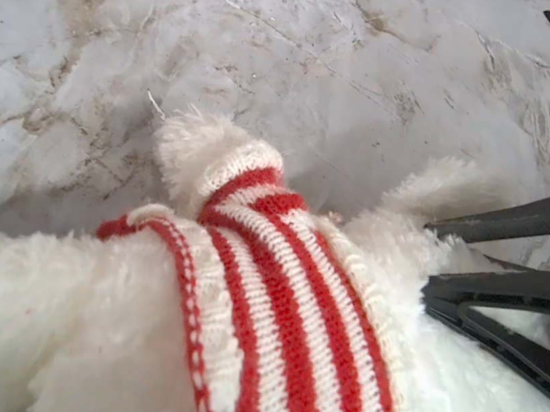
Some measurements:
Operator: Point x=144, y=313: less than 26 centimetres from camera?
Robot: yes
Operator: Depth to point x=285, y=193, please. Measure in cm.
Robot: ~16.0 centimetres
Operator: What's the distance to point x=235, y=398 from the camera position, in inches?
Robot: ~4.2 inches
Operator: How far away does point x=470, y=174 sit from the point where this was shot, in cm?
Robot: ~21.7 centimetres
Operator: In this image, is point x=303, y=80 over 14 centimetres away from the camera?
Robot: yes
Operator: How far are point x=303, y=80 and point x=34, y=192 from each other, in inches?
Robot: ~7.4 inches
